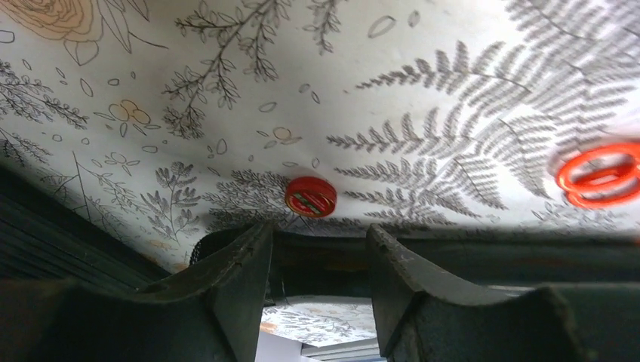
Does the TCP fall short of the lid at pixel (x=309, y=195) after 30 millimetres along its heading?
nope

